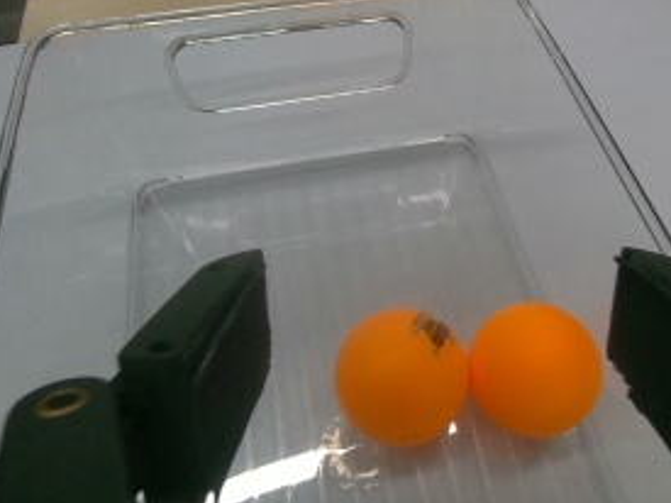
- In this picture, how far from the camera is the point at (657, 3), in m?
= 0.284
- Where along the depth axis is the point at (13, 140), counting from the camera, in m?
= 0.151
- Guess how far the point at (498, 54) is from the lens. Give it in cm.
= 27.0
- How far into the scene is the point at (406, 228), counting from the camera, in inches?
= 8.7
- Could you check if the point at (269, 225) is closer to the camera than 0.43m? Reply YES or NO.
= YES
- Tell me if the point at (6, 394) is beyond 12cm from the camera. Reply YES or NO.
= YES
